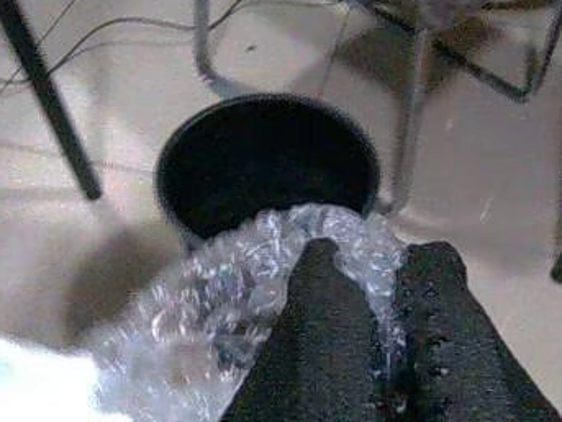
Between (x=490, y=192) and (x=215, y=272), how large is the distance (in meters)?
0.966

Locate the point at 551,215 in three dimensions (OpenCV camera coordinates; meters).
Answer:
(0.417, 0.007, 0.992)

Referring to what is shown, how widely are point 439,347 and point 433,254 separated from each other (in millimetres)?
26

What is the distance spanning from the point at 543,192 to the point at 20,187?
0.822 metres

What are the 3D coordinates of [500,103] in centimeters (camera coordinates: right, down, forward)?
(38.5, -18.7, 113.4)

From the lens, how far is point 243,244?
0.121m

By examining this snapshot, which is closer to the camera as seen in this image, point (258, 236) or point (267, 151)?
point (258, 236)

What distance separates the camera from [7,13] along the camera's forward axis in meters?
0.770

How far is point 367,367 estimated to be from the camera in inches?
2.57

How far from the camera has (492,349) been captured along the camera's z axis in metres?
0.067

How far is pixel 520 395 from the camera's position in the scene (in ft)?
0.208

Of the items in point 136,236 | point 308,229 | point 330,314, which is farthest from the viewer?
point 136,236

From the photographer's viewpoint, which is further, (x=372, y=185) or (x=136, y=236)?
(x=136, y=236)

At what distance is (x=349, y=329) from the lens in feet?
0.227

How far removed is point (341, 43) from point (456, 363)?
1224mm

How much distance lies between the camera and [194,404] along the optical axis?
0.114 metres

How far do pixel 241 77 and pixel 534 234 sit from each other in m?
0.573

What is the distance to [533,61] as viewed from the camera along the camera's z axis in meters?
1.192

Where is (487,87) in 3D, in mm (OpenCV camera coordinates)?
(369, -220, 1159)

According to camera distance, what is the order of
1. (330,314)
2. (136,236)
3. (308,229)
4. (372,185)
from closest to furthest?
(330,314), (308,229), (372,185), (136,236)

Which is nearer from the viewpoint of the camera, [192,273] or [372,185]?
[192,273]

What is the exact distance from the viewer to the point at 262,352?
73mm
